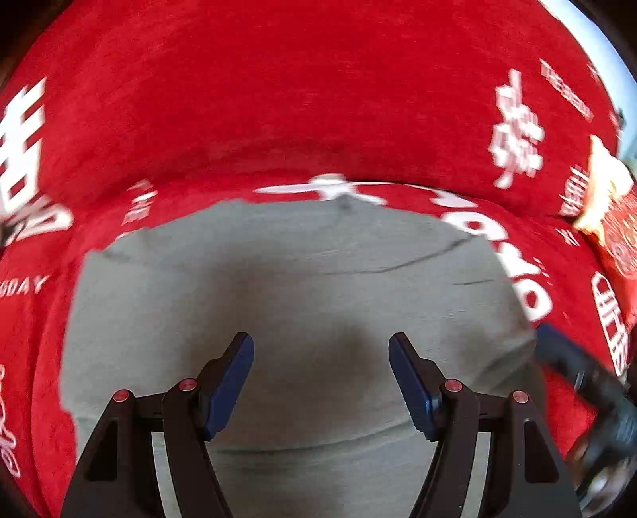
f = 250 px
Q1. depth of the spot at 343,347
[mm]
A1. Its depth is about 171 millimetres.

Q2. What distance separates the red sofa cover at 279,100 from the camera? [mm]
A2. 197 millimetres from the camera.

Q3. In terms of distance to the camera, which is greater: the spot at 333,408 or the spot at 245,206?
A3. The spot at 245,206, I'd say.

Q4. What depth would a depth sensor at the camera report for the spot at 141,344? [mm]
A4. That's 146 millimetres.

